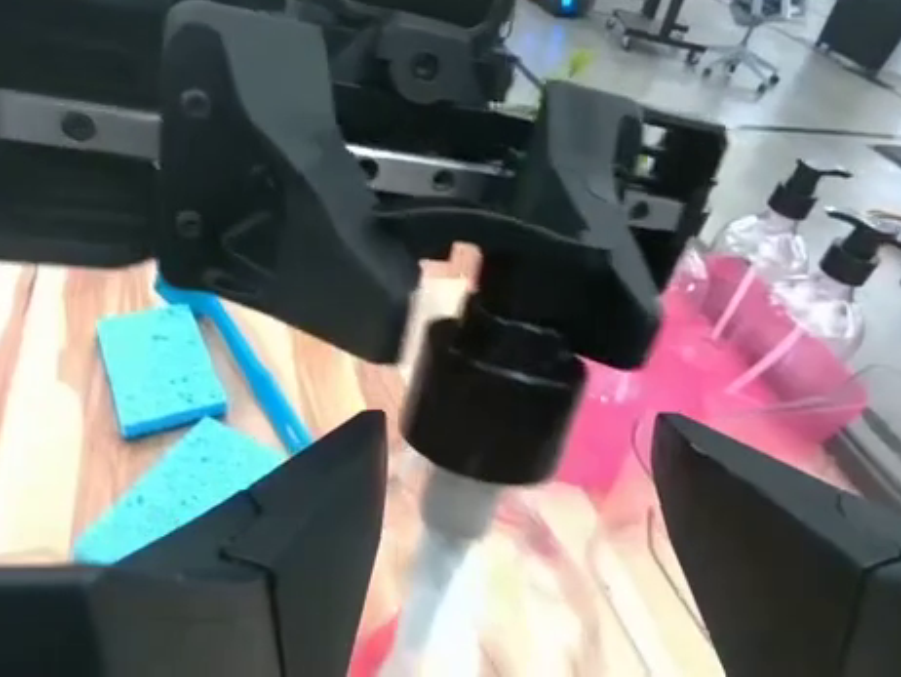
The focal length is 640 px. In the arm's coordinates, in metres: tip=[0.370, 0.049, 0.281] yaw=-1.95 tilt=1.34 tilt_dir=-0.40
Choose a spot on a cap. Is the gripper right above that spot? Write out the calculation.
Cap: pixel (490, 397)
Where the gripper would land: (517, 468)
Error right in the picture ≈ -0.006 m
Error up in the picture ≈ 0.009 m
Picture right, in the arm's axes = (cos(yaw), sin(yaw)) = (cos(-1.95), sin(-1.95)) = (-0.370, -0.929)
Picture up, in the arm's axes = (-sin(yaw), cos(yaw)) = (0.929, -0.370)
Move = error right × picture right + error up × picture up = -0.006 × (-0.370, -0.929) + 0.009 × (0.929, -0.370) = (0.011, 0.002) m
New position = tip + move = (0.370, 0.049) + (0.011, 0.002) = (0.381, 0.051) m
Length of the move = √(0.011² + 0.002²) = 0.011 m
Lined up (within 0.02 m)? 0.011 < 0.02, so yes
